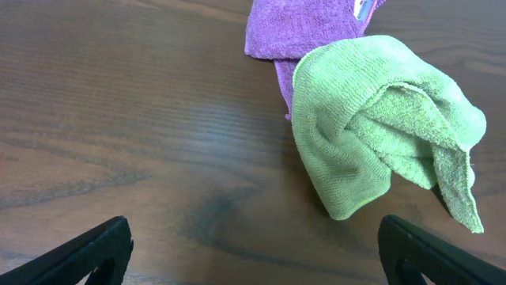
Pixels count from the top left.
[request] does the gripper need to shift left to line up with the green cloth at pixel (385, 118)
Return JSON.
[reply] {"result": false}
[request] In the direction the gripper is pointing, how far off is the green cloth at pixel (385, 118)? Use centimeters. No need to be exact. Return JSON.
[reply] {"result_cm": 8}
